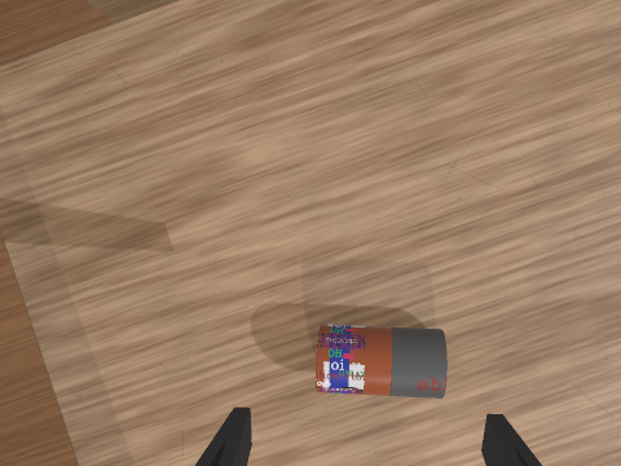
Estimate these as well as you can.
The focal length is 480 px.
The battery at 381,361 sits 22.0 centimetres from the camera.
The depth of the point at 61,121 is 27.4 centimetres.
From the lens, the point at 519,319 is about 24.4 centimetres away.
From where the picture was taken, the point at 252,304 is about 26.1 centimetres away.
